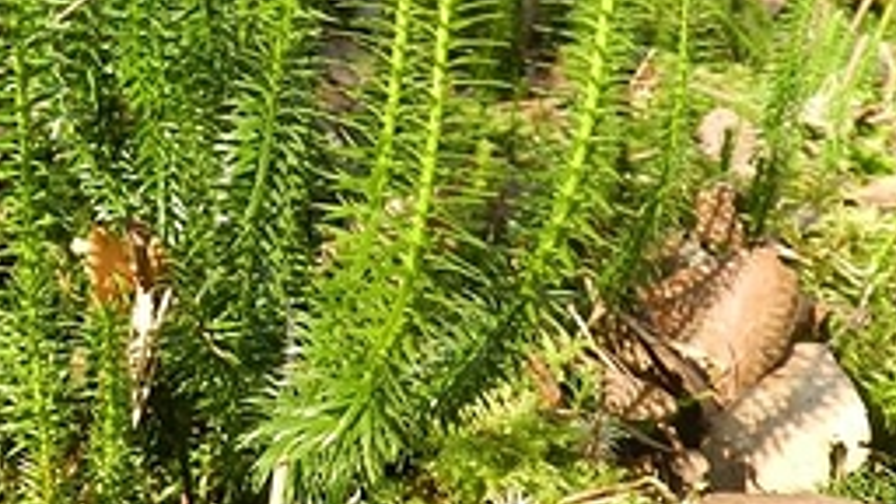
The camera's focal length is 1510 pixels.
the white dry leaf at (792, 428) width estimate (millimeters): 31
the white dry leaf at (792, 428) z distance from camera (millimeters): 278
